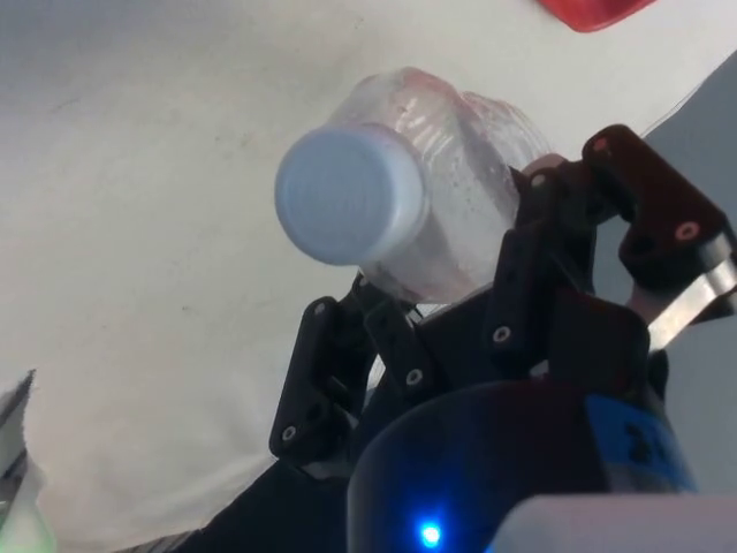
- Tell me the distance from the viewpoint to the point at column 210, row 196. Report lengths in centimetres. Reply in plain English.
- Estimated at 40.2 cm.
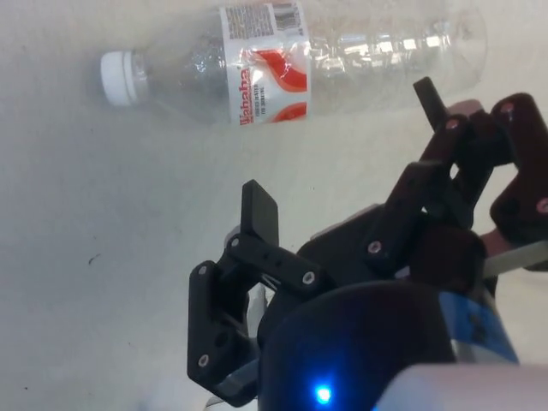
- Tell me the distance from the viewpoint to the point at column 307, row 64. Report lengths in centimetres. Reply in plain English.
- Estimated at 29.3 cm.
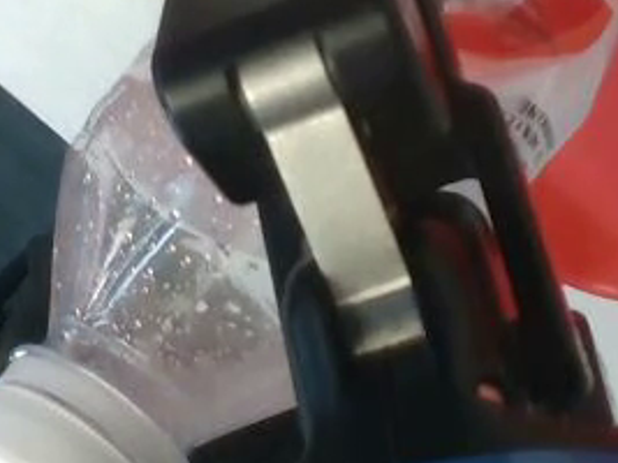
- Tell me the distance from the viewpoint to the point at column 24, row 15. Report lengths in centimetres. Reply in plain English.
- Estimated at 58.1 cm.
